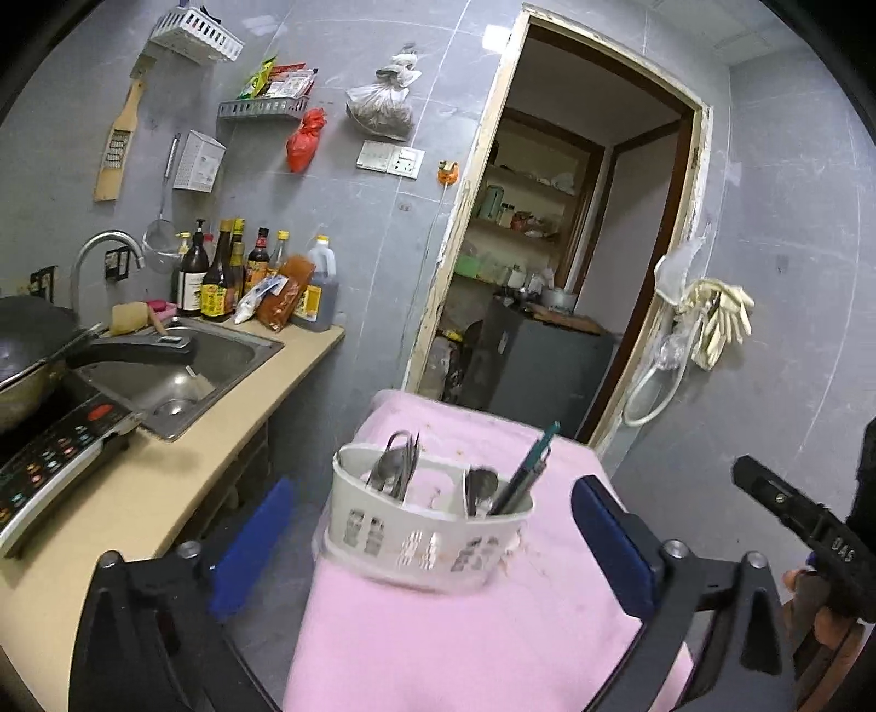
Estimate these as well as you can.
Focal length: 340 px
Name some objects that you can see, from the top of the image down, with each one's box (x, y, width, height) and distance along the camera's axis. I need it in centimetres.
1. red plastic bag: [286, 108, 40, 65], 66.6 cm
2. white plastic utensil basket: [173, 130, 53, 63], 56.5 cm
3. clear plastic jug: [292, 236, 47, 96], 82.2 cm
4. gray refrigerator: [458, 297, 158, 141], 136.0 cm
5. stainless steel sink: [78, 317, 205, 124], 60.6 cm
6. white plastic utensil basket: [324, 444, 210, 149], 27.5 cm
7. metal spoon: [465, 467, 34, 50], 31.8 cm

